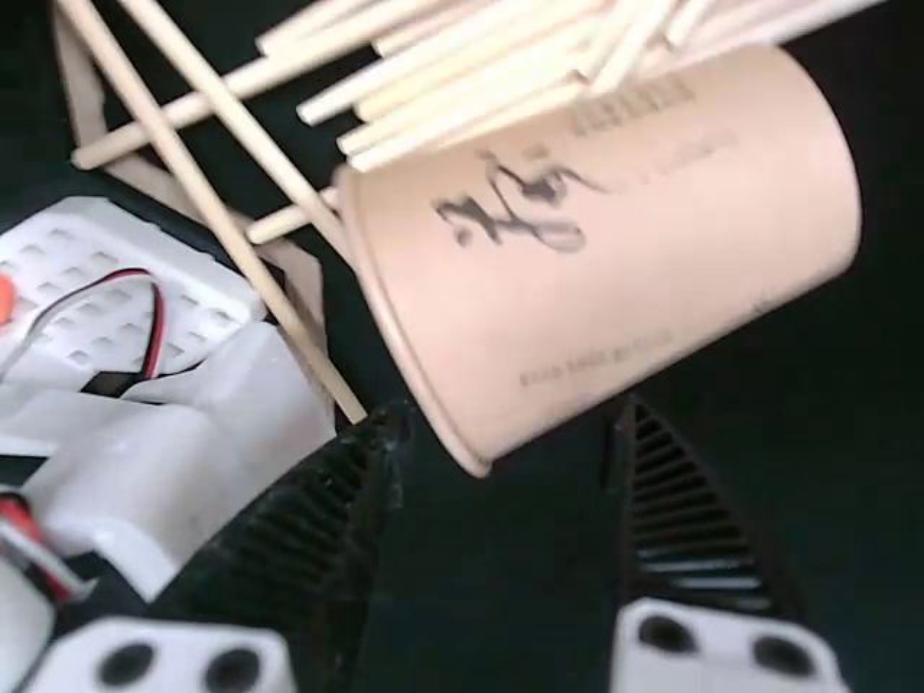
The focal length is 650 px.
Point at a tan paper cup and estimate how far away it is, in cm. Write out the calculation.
Location: (543, 260)
Edges: (553, 114), (675, 360)
Apparent size = √((675 − 553)² + (360 − 114)²) = 275 px
True size ≈ 5.3 cm
Distance = focal length × true size / apparent size = 650 × 5.3 / 275 = 12.5 cm
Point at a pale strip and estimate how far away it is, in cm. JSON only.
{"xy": [241, 251], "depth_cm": 16.6}
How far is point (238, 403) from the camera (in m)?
0.158
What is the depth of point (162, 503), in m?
0.129
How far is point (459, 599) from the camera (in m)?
0.240
